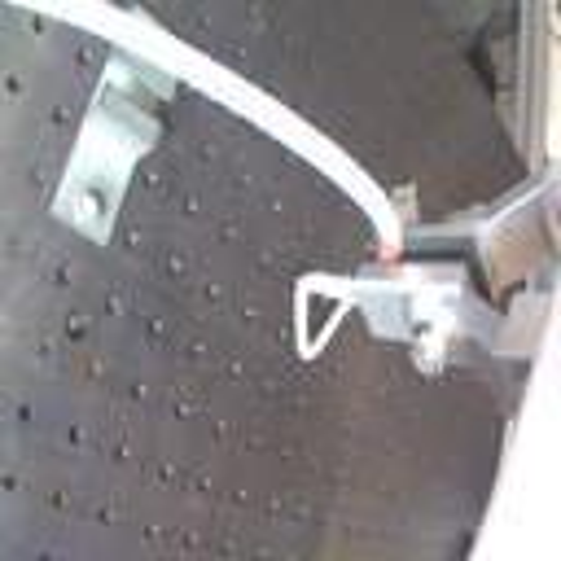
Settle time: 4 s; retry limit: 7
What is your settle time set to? Your settle time is set to 4 s.
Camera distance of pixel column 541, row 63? 55.9 cm
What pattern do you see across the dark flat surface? It has a regular grid of small round holes.
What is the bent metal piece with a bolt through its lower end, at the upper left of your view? It is a metal bracket or clamp bolted to the surface.
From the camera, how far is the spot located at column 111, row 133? 19.6 cm
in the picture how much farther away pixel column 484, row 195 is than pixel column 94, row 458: 21.4 cm
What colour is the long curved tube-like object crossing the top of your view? It is white.
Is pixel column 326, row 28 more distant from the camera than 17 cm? yes
